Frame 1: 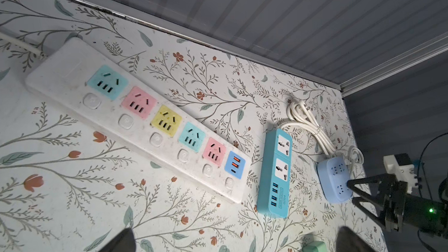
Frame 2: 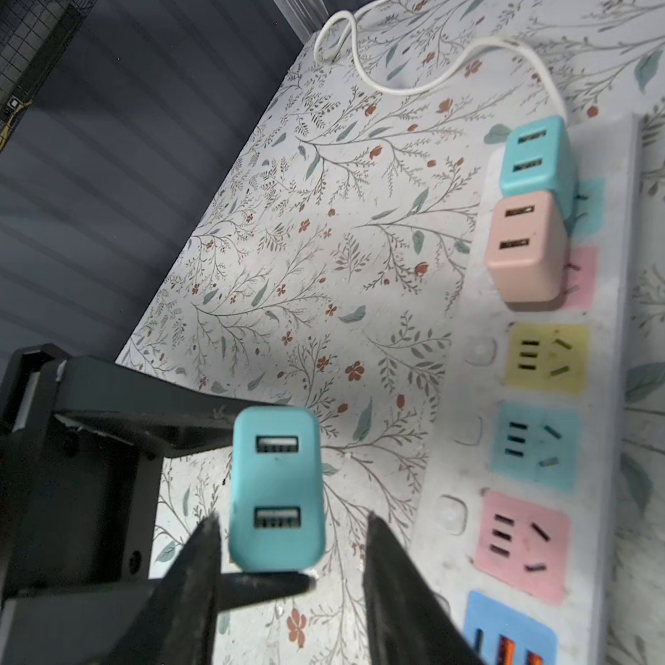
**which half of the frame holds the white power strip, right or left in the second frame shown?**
right

